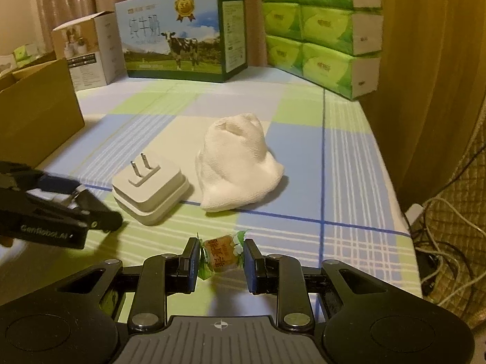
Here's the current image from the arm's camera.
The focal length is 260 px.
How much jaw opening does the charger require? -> 6.5cm.
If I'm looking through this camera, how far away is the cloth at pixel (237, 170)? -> 23.7cm.
